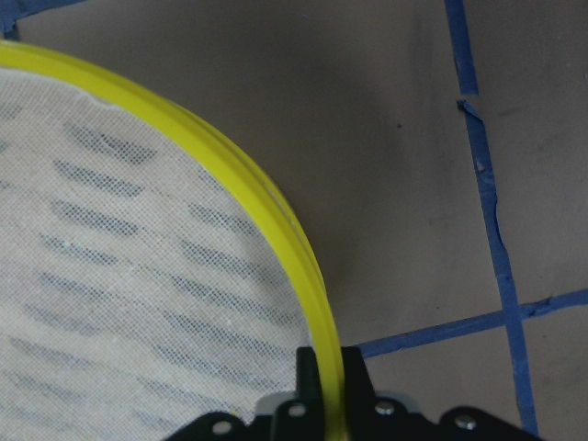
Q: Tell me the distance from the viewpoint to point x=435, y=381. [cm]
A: 25.9 centimetres.
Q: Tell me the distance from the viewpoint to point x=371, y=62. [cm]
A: 23.3 centimetres.
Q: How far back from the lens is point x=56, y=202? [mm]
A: 171 millimetres.
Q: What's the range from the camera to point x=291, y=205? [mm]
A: 244 millimetres.
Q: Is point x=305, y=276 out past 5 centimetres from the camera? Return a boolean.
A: True
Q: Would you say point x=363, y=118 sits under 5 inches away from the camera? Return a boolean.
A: False
